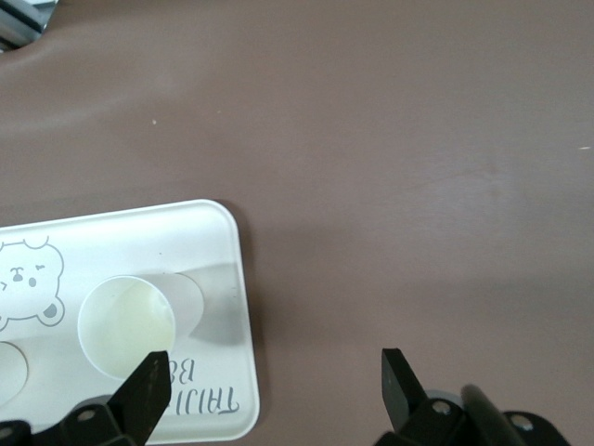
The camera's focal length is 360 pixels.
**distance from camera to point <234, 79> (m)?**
It's roughly 0.337 m from the lens.

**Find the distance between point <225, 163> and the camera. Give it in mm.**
Around 338 mm.

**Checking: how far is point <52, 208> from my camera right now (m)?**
Estimated at 0.359 m.

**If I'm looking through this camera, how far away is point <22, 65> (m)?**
0.362 m or so.

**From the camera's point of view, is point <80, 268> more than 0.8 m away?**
No

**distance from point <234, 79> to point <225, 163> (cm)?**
My estimate is 7.9 cm.

